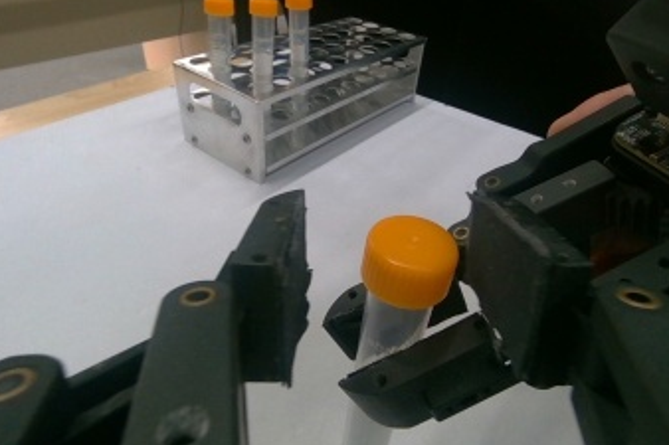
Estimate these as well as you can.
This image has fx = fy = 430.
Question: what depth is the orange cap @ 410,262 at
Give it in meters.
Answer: The orange cap @ 410,262 is at a depth of 0.094 meters.

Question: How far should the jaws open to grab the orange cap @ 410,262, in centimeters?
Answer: The width of the orange cap @ 410,262 is 2.0 centimeters.

